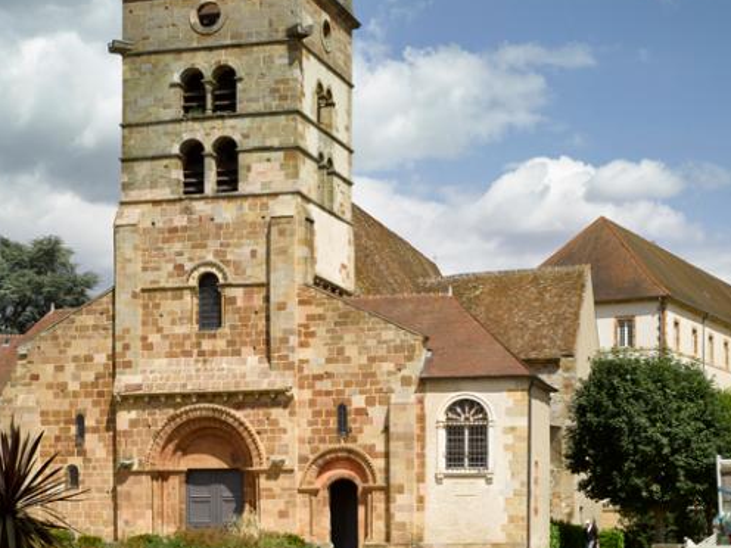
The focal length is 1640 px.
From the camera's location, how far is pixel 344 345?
1809 inches

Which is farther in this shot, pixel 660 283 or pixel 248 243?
pixel 660 283

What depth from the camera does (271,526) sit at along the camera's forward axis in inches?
1799

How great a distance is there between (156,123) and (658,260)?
119 feet

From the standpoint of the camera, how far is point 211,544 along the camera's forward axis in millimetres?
37918

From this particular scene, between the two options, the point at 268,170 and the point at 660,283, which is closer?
the point at 268,170

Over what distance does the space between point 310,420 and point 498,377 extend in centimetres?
555

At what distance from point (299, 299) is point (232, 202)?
358 cm

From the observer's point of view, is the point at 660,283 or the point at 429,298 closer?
the point at 429,298

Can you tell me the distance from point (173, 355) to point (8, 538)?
30.4 metres

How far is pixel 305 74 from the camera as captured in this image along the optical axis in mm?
48132

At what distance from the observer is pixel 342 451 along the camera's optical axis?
45777mm

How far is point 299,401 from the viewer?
4631cm

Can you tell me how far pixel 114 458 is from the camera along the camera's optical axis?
4738 cm

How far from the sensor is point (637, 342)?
7212cm

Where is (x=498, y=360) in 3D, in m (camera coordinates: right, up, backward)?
(3.68, -2.38, -45.19)

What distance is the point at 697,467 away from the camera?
51.3 m

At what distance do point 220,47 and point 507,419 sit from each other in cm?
1385

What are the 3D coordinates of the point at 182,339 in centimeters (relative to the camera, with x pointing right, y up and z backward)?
(-528, -188, -4726)

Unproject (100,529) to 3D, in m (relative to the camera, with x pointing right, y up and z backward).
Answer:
(-7.53, -7.27, -46.95)

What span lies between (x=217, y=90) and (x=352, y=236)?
21.7 ft
